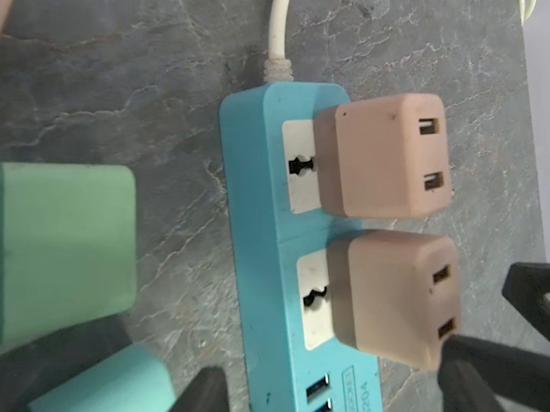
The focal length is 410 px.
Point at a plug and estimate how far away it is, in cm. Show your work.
Pixel: (391, 270)
Edges: (331, 305), (459, 296)
Size in pixels = √((459 - 331)² + (305 - 296)²) = 128 px
Real size ≈ 4.9 cm
Depth = focal length · real size / size in pixels = 410 · 4.9 / 128 = 15.7 cm
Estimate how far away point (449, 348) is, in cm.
11.8
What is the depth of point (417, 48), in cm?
28.4
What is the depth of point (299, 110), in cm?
16.2
